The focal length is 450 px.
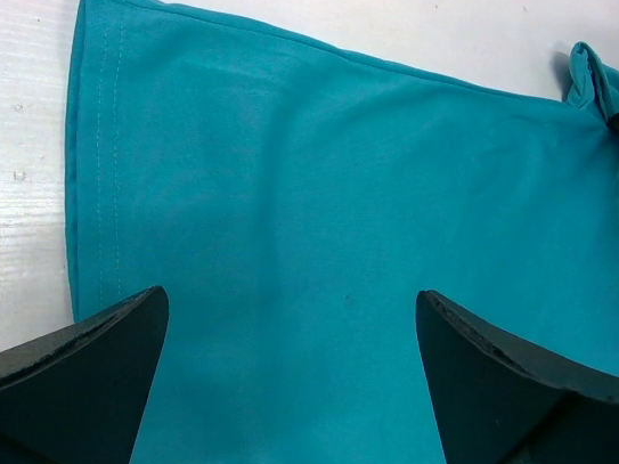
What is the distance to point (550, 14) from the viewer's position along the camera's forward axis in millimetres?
380

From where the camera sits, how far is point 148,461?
0.679 feet

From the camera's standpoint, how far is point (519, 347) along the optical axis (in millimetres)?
94

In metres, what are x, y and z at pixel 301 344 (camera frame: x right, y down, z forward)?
(-0.004, 0.063, 0.248)

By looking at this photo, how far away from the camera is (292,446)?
0.792 ft

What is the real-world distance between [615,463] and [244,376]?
0.645 ft

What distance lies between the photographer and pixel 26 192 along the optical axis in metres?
0.192

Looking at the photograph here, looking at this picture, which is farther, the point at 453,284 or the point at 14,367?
the point at 453,284

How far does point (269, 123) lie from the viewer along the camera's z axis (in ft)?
0.810

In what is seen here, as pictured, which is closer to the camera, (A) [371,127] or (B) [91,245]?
(B) [91,245]

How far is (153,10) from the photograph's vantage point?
221 mm

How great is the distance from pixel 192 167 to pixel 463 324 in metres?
0.160

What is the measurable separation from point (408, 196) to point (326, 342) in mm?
108

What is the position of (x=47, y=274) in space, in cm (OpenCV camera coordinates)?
(-11.5, 1.8, 19.4)

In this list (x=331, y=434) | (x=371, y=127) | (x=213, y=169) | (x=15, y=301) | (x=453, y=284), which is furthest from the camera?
(x=453, y=284)

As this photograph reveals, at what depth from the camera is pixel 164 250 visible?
216 millimetres

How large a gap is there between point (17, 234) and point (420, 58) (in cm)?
25.9

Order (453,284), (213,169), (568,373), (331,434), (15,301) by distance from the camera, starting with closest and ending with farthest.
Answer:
(568,373) < (15,301) < (213,169) < (331,434) < (453,284)

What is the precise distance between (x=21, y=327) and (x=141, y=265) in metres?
0.056

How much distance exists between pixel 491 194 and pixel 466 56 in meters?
0.102

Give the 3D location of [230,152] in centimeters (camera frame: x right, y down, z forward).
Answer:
(-4.1, -4.1, 23.5)

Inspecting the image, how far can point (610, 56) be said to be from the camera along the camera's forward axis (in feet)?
1.381

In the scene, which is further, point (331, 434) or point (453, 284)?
point (453, 284)
